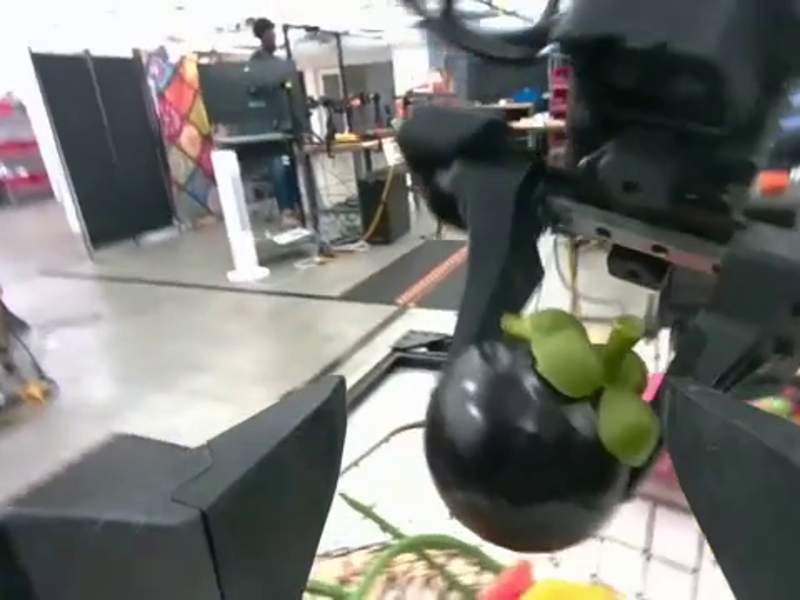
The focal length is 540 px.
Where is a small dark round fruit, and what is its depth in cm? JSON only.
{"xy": [529, 477], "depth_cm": 13.2}
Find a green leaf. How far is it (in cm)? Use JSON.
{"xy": [629, 425], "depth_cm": 13.5}
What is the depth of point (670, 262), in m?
0.18
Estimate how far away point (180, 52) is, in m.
4.64
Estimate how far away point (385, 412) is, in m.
0.61
